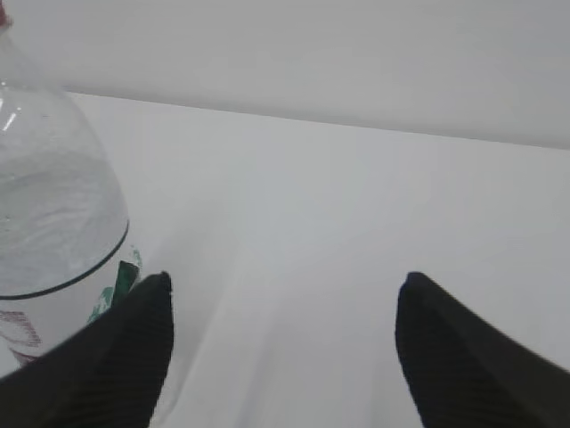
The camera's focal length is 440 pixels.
Query: How far past the fingertips, in the pointing direction, is the bottle (cm)? Answer in JSON.
Result: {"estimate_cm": 3.3}
Query: So is the bottle left of the fingers, or right of them? Answer in JSON.
Result: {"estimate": "left"}
